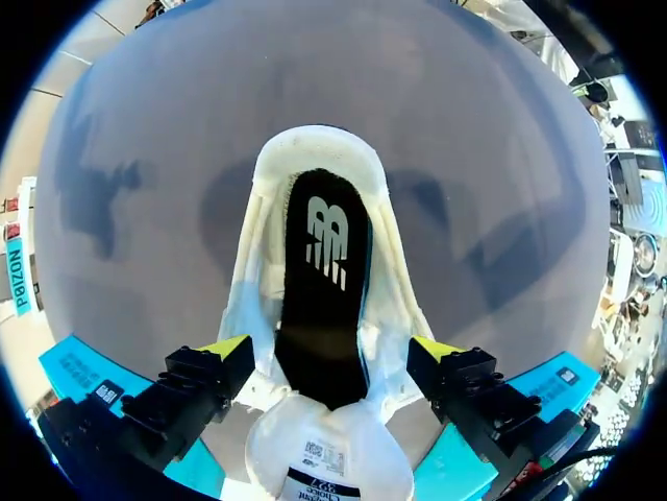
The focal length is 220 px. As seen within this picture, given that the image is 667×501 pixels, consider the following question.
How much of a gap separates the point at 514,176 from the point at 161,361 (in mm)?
496

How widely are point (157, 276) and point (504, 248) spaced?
1.257ft

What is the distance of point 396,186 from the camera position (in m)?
0.179

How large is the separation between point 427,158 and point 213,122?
20.5 cm

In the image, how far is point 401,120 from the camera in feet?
0.552

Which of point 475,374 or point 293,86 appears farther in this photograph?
point 293,86

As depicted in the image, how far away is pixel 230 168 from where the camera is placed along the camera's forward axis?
16.9cm

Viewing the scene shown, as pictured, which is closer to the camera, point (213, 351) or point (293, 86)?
point (213, 351)

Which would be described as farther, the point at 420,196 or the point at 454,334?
the point at 454,334

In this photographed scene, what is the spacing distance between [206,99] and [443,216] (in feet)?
0.859

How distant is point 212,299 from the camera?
0.614 ft

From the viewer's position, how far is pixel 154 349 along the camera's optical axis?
0.639 ft

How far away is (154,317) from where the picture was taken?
0.616 feet

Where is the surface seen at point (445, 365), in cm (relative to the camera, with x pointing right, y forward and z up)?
(4.5, 7.1, -4.3)

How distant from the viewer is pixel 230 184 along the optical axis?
0.171 meters

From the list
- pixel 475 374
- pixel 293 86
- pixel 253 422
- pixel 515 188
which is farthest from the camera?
pixel 253 422

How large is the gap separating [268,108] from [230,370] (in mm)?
201

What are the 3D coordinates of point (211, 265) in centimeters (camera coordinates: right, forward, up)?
(-11.2, 18.2, -0.9)

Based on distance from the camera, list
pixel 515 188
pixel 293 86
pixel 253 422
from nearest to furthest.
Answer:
pixel 293 86 < pixel 515 188 < pixel 253 422

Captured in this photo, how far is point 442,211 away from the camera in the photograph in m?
0.184

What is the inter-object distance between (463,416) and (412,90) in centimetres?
24.9

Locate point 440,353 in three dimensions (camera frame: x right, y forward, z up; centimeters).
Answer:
(4.7, 8.1, -4.2)

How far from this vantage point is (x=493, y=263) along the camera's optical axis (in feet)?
0.641
